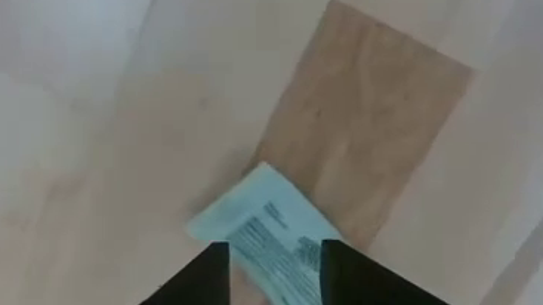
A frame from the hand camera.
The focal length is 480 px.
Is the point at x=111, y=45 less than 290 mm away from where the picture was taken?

Yes.

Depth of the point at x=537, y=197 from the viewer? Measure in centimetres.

15.6 cm or so.

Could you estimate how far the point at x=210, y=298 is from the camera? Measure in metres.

0.075 m or so.

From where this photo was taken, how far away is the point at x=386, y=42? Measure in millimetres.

Somewhere near 140 mm.

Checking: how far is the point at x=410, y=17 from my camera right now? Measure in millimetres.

139 mm from the camera.

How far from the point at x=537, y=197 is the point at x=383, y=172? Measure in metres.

That's roughly 0.050 m.

